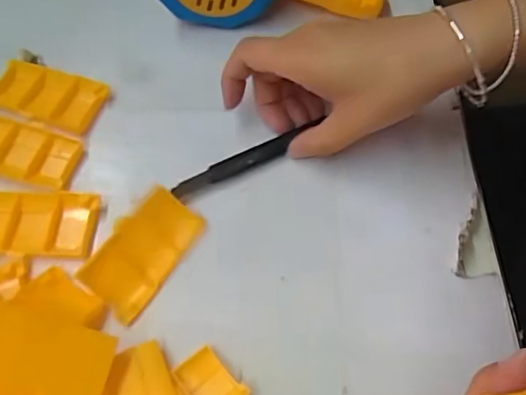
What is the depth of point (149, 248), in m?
0.281
